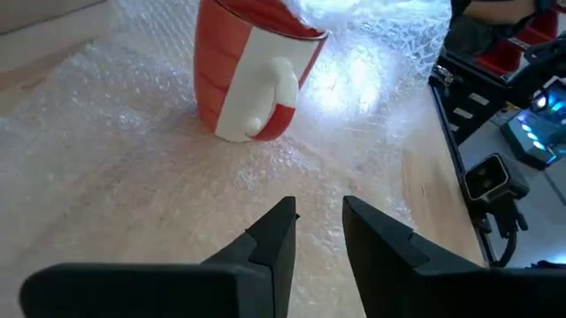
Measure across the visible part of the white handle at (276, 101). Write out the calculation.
Actual span ≈ 5.2 cm
Opposite edges: (264, 139), (290, 62)
Apparent span = sqrt((290 - 264)^2 + (139 - 62)^2) = 81 px
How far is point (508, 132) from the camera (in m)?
2.43
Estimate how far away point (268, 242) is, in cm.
7.1
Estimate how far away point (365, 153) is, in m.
0.30
